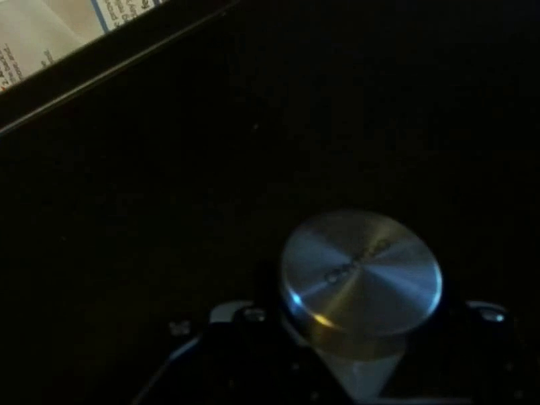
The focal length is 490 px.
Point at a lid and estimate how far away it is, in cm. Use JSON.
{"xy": [360, 276], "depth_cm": 13.2}
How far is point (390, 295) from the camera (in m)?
0.129
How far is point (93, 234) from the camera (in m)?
0.258
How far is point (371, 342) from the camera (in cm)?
12.3
